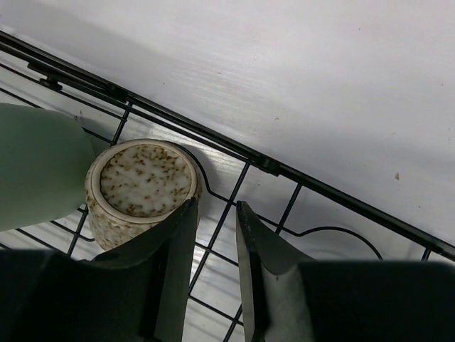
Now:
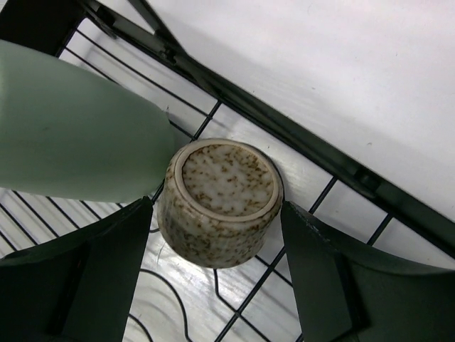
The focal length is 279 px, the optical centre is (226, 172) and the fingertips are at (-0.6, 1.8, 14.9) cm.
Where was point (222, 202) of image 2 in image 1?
[152, 204]
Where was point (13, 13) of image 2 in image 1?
out of view
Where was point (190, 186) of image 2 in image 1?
[117, 203]
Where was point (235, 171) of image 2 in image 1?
[150, 169]
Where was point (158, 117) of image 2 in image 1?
[72, 130]
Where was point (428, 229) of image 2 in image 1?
[327, 190]
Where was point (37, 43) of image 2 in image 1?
out of view
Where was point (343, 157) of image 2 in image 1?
[247, 147]
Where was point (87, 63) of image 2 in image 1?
out of view
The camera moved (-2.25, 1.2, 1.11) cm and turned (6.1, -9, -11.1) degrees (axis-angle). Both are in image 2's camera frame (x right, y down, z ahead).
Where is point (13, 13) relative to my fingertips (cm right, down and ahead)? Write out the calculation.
In image 1: out of view, so can't triangulate
Depth: about 19.9 cm
Right of the camera = (x - centre x) * depth / focal length = (13 - 226) * 19.9 / 279 = -15.2 cm
Down from the camera = (y - centre y) * depth / focal length = (13 - 172) * 19.9 / 279 = -11.3 cm
Offset = (right, down, depth) - fingertips = (-15.2, -11.3, 19.9) - (-0.6, 1.8, 14.9) = (-14.6, -13.1, 5.0) cm
Between the fingers? no
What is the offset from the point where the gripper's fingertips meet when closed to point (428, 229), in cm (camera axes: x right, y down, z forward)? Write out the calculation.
In image 1: (327, 190)
Lens distortion: small
With the camera's turn undone = (327, 190) rotated by (-6.1, 9, 11.1) degrees = (373, 248)
Parallax in x = 373 - 428 = -55 px
Pixels from centre = 373 - 226 = 147 px
Depth = (focal length * move right - pixels from centre * move ahead) / parallax = (279 * (-2.25) - 147 * 1.11) / (-55) = (-627.75 - 163.17) / (-55) = -790.92 / (-55) = 14.4 cm
Right of the camera: about 10.6 cm
Down from the camera: about 2.9 cm
Offset = (right, down, depth) - fingertips = (10.6, 2.9, 14.4) - (-0.6, 1.8, 14.9) = (11.2, 1.1, -0.5) cm
Between the fingers? no
